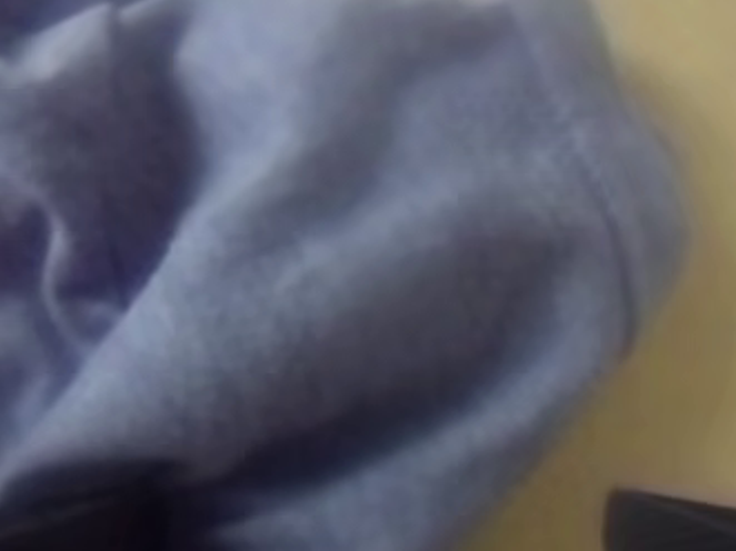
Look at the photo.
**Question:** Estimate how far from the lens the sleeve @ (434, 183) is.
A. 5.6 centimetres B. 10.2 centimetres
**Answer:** B

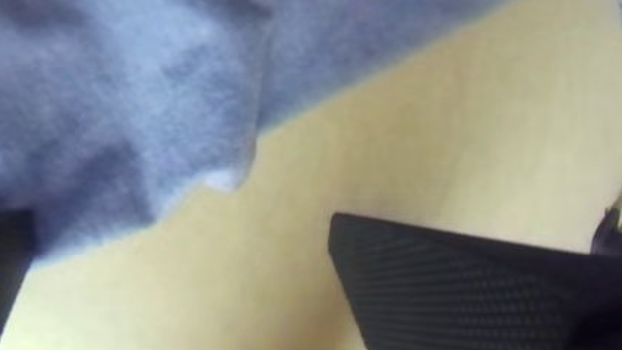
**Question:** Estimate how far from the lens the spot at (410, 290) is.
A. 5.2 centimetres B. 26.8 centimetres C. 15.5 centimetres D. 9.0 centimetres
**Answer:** D

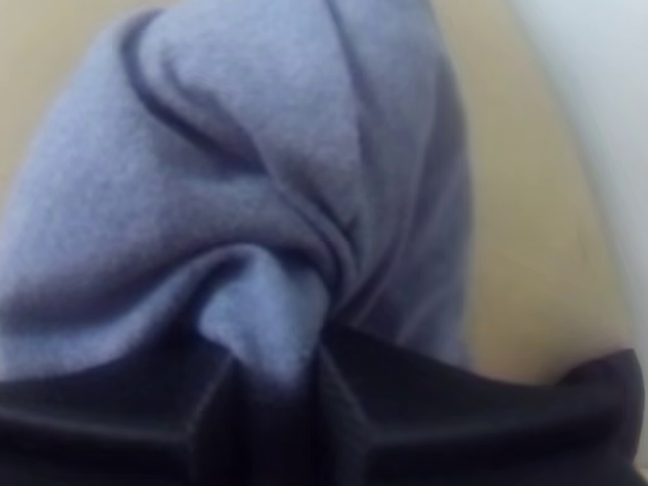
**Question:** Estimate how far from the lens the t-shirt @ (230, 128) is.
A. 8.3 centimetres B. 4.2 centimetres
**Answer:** A

